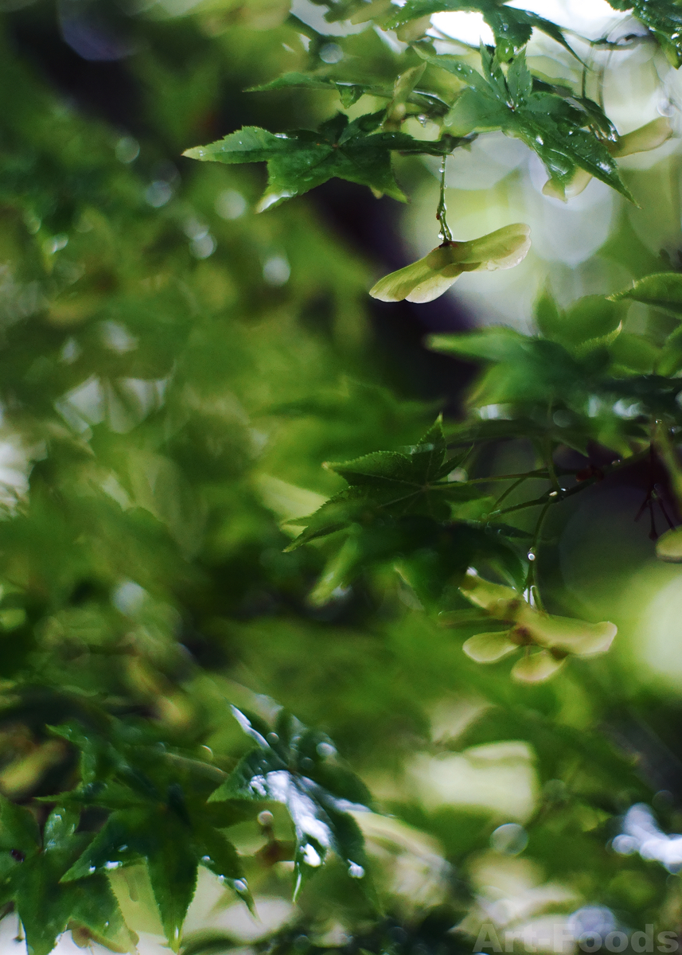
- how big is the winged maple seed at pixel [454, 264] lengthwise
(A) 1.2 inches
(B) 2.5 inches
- A
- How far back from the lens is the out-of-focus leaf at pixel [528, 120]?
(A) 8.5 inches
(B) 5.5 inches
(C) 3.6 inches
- B
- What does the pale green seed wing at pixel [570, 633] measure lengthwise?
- 0.7 inches.
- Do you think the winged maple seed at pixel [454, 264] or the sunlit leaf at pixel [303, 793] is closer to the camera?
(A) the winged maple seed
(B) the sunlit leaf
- A
